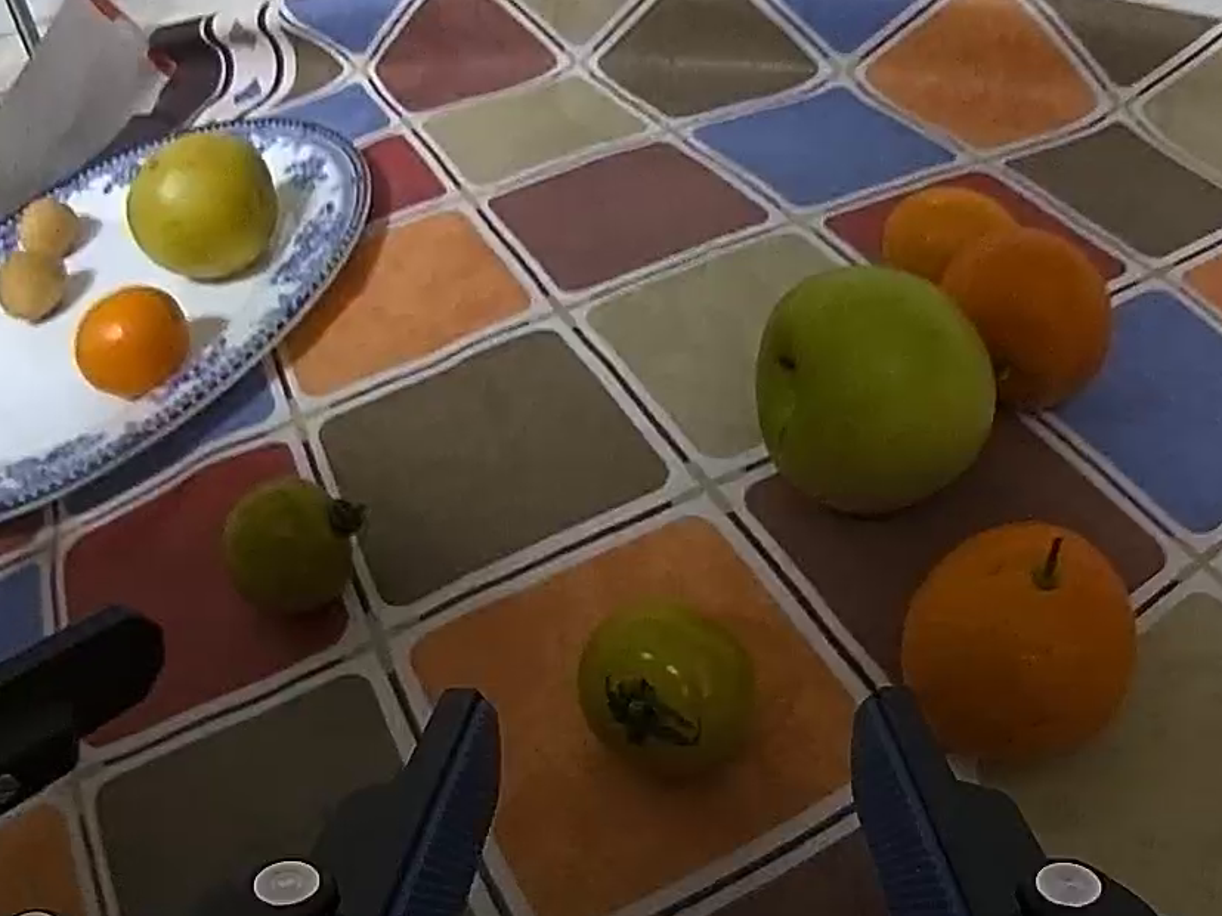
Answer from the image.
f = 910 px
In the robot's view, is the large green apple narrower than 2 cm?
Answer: No
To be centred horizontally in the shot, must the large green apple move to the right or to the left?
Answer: left
